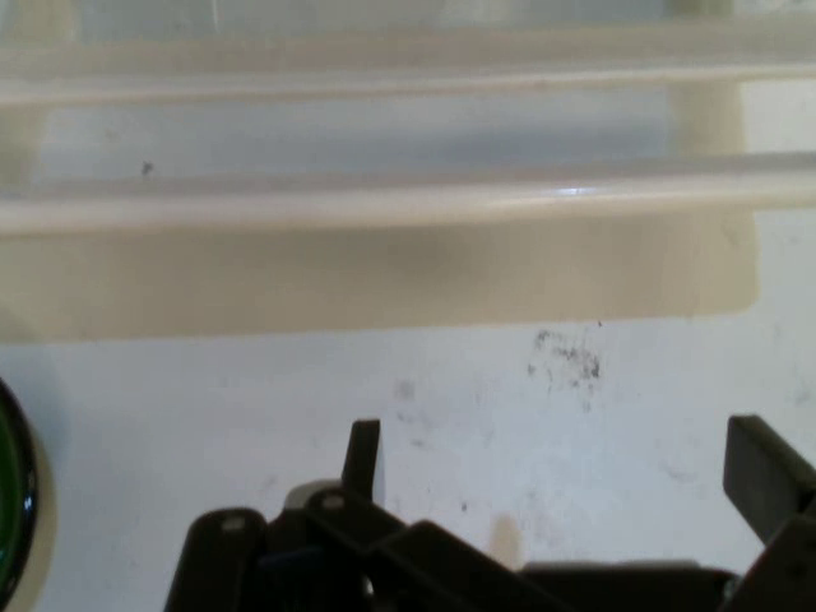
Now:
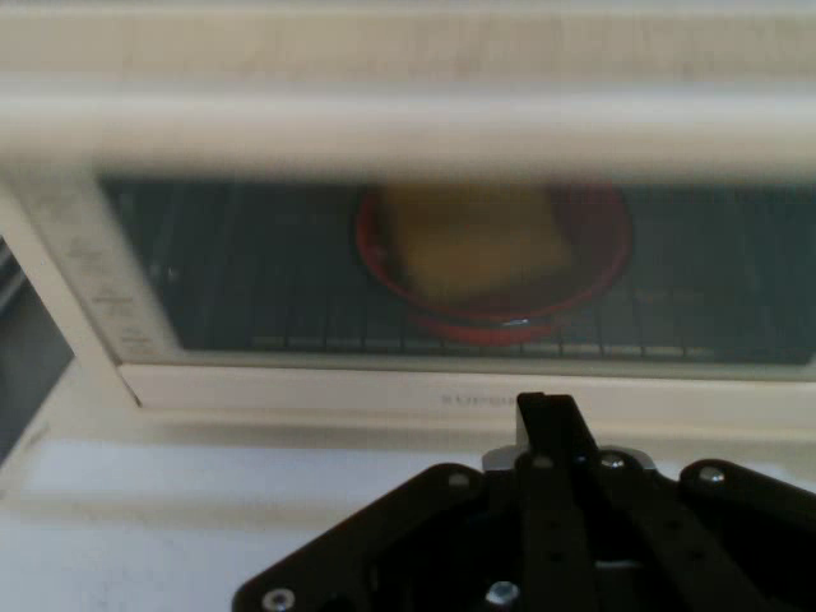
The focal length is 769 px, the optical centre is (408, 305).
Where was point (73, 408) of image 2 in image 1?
out of view
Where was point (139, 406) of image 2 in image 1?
out of view
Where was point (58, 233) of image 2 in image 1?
out of view
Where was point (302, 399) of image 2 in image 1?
out of view
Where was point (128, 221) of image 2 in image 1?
out of view
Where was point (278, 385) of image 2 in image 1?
out of view
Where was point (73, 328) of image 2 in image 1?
out of view
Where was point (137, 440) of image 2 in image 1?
out of view
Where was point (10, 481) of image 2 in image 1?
out of view
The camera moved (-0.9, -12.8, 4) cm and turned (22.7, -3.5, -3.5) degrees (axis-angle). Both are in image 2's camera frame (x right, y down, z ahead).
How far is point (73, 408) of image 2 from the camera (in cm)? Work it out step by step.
Same point in image 1: out of view, so can't triangulate
Depth ≈ 48.7 cm
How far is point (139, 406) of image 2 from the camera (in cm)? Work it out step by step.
Same point in image 1: out of view, so can't triangulate
Depth ≈ 45.8 cm
